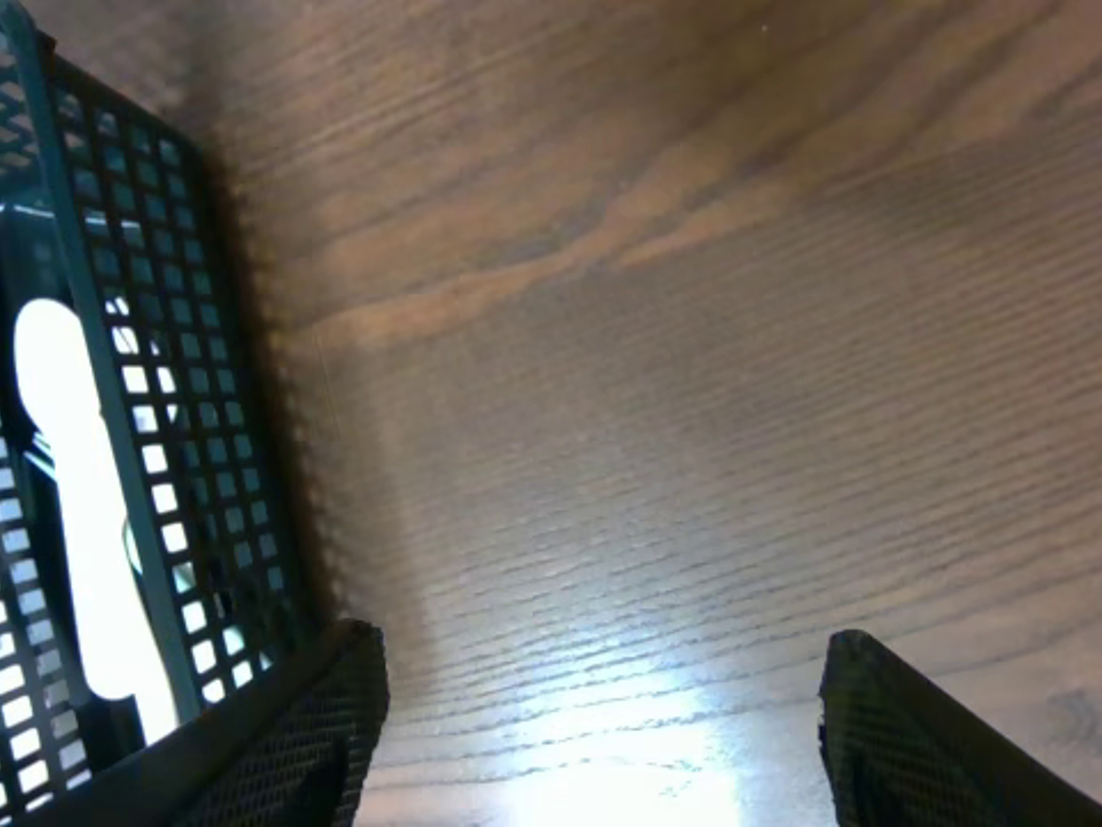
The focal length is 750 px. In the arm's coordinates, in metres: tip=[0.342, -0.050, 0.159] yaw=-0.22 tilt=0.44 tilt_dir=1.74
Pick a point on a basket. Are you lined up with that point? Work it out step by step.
Basket: pixel (26, 191)
Spot straight below the gripper: (687, 501)
Offset right in the image ≈ -0.263 m
Offset up in the image ≈ 0.117 m
Image right, in the arm's axes = (cos(yaw), sin(yaw)) = (cos(-0.22), sin(-0.22)) = (0.976, -0.218)
Image up, in the arm's axes = (-sin(yaw), cos(yaw)) = (0.218, 0.976)
Move = offset right * image right + offset up * image up = -0.263 * (0.976, -0.218) + 0.117 * (0.218, 0.976) = (-0.231, 0.172) m
Target = tip + move = (0.342, -0.050) + (-0.231, 0.172) = (0.111, 0.122) m
Distance to move = sqrt((-0.231)^2 + 0.172^2) = 0.288 m
Lined up (within 0.02 m)? 0.288 >= 0.02, so no
